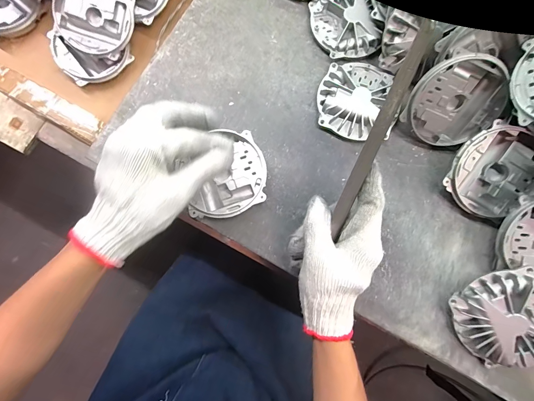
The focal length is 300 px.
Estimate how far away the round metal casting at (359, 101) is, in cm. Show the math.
Opposite edges: (370, 63), (336, 135)
Actual size ≈ 10.4 cm
Size in the image = √((370 − 336)² + (135 − 63)²) = 80 px
Distance from the camera = focal length × actual size / size in the image = 300 × 10.4 / 80 = 39.0 cm
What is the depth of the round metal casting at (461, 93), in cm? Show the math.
Opposite edges: (500, 59), (419, 139)
Actual size ≈ 13.8 cm
Size in the image = √((500 − 419)² + (139 − 59)²) = 114 px
Distance from the camera = focal length × actual size / size in the image = 300 × 13.8 / 114 = 36.3 cm
